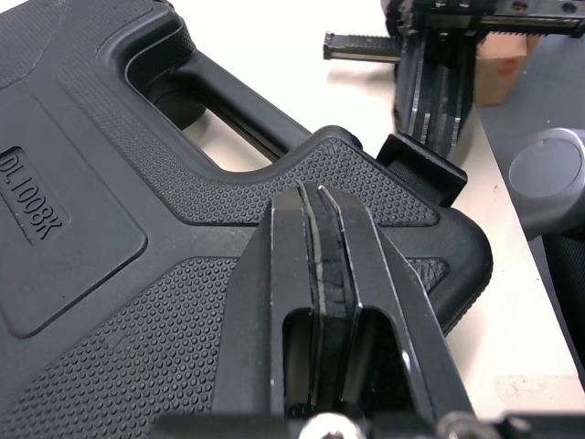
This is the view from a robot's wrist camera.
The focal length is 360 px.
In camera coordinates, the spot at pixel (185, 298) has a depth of 95 mm.
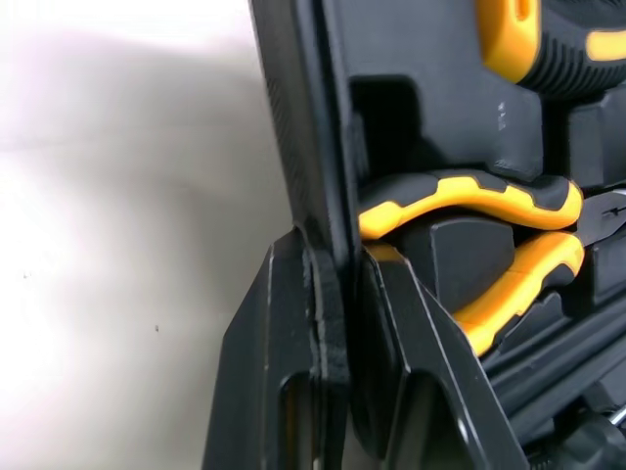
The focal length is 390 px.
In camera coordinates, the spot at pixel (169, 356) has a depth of 133 mm.
